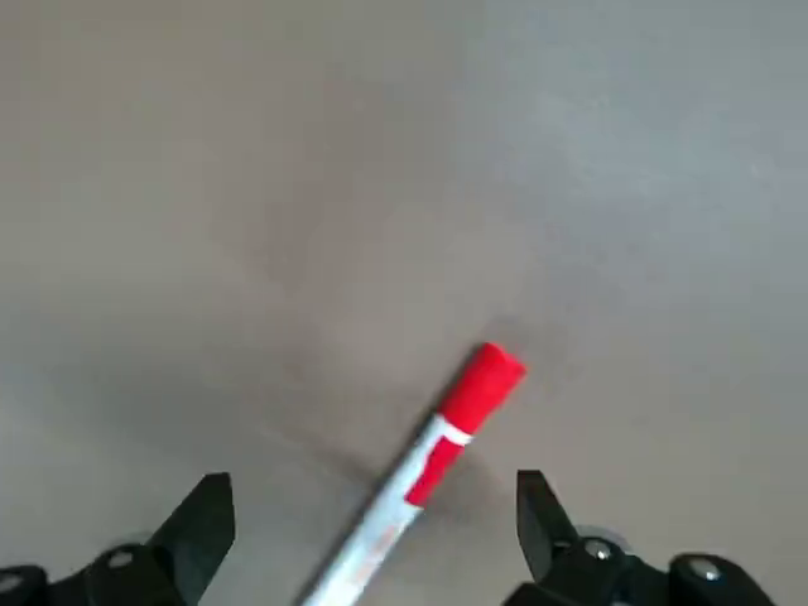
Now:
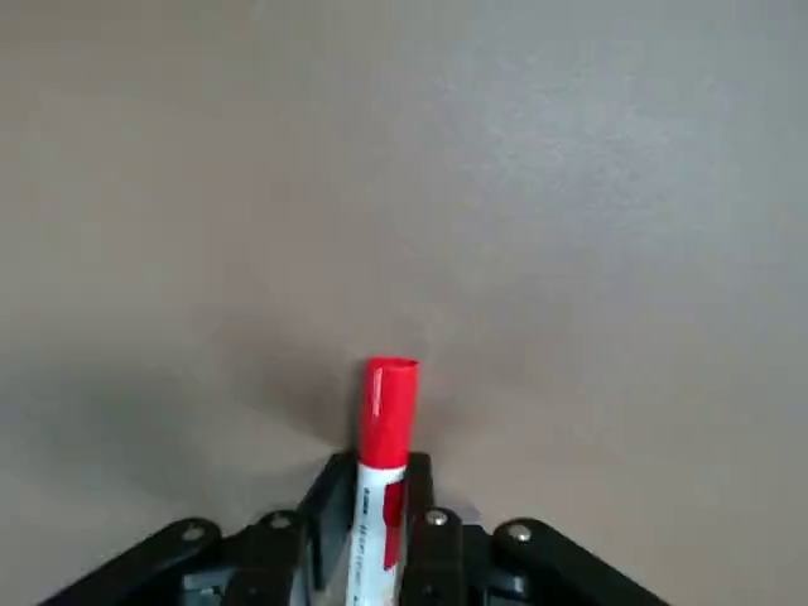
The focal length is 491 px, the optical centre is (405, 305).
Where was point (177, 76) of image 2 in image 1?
[317, 111]
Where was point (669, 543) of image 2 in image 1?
[712, 535]
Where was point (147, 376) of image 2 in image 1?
[274, 355]
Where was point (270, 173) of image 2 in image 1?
[387, 194]
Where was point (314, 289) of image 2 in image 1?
[417, 292]
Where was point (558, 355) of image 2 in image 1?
[622, 361]
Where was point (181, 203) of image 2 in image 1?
[312, 215]
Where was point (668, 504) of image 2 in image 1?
[713, 500]
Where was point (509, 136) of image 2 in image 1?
[591, 172]
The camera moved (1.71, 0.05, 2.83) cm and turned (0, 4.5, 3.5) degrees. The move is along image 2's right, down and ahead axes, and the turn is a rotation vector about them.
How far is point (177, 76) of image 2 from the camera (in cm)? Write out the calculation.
Same point in image 1: (317, 111)
Lens distortion: small
Without the rotation = (317, 111) rotated by (0, -4.5, -3.5) degrees = (265, 114)
Shift in x = 265 − 177 = 88 px
Pixels from centre = 265 − 405 = -140 px
Depth = (focal length × move right − pixels from centre × move ahead) / shift = (491 × 1.71 − (-140) × 2.83) / 88 = (839.61 − (-396.2)) / 88 = 1235.81 / 88 = 14.0 cm
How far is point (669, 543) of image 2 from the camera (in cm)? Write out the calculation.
Same point in image 1: (712, 535)
Lens distortion: small
Without the rotation = (712, 535) rotated by (0, -4.5, -3.5) degrees = (673, 507)
Shift in y = 507 − 543 = -36 px
Pixels from centre = 507 − 305 = 202 px
Depth = (focal length × move down − pixels from centre × move ahead) / shift = (491 × 0.05 − 202 × 2.83) / (-36) = (24.55 − 571.66) / (-36) = -547.11 / (-36) = 15.2 cm
